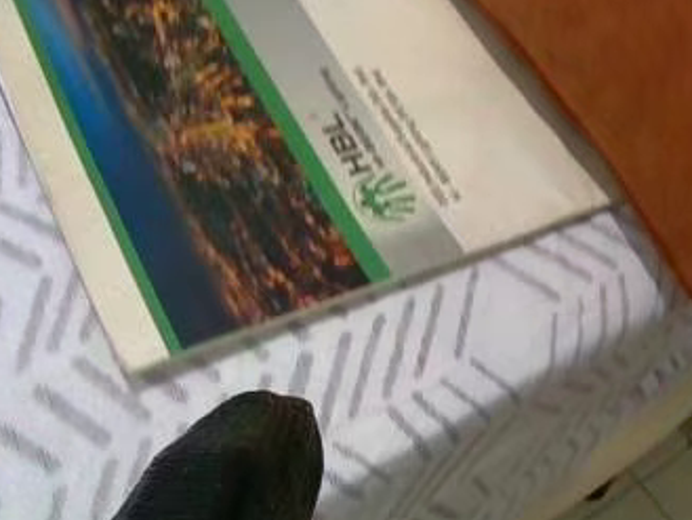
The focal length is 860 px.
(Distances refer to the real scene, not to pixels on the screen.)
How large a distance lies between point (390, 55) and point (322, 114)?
4.9cm

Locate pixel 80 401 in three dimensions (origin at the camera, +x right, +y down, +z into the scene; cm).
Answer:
(-8.8, 4.8, 29.6)

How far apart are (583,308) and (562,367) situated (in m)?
0.027

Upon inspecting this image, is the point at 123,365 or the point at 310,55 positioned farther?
the point at 310,55

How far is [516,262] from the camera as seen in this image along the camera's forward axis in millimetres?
348

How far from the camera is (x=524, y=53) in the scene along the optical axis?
383 millimetres

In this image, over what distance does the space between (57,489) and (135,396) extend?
0.127 feet

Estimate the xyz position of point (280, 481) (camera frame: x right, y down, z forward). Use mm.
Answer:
(-6, 22, 85)

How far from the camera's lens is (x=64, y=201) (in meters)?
0.334

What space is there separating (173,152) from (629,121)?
183mm

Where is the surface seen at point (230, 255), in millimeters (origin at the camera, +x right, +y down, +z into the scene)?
(-42, -1, 328)

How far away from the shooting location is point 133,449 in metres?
0.290

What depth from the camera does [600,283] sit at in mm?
353

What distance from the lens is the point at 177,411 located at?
29.9 centimetres

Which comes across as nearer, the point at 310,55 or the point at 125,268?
the point at 125,268

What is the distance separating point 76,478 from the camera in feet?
0.928

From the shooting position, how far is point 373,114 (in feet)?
1.230

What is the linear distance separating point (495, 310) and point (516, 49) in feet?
0.420

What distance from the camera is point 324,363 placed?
1.032 ft

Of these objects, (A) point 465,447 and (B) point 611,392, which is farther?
(B) point 611,392

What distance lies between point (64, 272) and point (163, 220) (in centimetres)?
4.0
